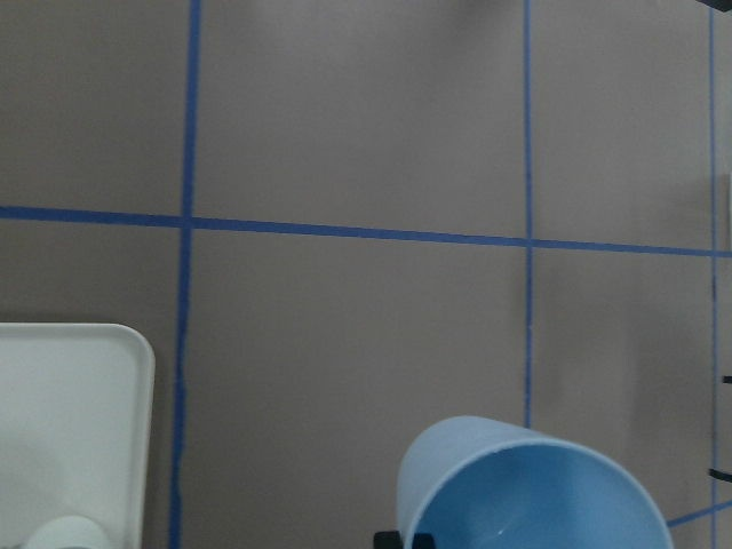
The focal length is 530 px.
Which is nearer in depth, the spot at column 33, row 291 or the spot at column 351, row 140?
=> spot at column 33, row 291
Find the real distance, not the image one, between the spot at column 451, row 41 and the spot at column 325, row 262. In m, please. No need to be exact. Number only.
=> 0.30
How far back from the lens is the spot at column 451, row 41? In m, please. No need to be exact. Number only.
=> 0.60
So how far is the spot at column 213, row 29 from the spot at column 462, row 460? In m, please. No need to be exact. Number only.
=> 0.44
